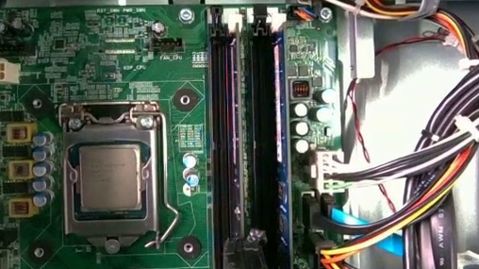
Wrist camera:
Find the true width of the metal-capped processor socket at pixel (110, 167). 29 millimetres
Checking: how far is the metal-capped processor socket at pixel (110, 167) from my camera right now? 184 millimetres
